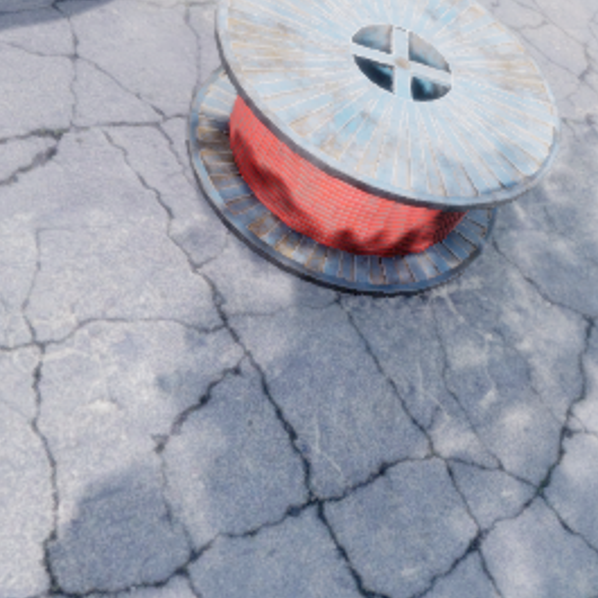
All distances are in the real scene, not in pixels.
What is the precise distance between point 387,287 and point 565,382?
1227mm

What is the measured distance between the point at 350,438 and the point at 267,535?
23.5 inches

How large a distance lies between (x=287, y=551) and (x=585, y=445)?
1794 millimetres

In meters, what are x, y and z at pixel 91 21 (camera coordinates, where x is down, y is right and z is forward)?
(-1.76, -1.27, 4.68)

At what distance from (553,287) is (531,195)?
80 centimetres

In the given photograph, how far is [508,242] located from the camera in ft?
15.4

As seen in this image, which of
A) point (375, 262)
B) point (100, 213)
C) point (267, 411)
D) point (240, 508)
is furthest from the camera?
point (375, 262)

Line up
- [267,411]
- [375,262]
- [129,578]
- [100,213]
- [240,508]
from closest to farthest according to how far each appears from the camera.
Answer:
[129,578], [240,508], [267,411], [100,213], [375,262]

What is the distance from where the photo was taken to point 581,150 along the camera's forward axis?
5.47 m

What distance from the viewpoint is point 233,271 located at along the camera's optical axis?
4.01 meters

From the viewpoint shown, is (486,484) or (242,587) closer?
(242,587)

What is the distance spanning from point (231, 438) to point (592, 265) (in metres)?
2.78

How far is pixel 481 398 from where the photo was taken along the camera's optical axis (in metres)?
4.01

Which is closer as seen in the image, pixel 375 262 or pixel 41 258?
pixel 41 258

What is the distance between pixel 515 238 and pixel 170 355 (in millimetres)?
2394

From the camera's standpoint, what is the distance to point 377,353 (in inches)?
157

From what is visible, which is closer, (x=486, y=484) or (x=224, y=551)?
(x=224, y=551)

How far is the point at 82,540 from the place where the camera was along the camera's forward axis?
321 cm

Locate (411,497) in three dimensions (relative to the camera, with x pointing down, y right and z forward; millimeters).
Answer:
(942, 574, 3620)

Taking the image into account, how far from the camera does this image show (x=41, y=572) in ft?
10.2

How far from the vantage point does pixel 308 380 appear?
150 inches

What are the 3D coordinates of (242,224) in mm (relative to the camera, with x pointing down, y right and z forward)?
(-430, -282, 4113)

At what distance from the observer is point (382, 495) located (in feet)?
11.8
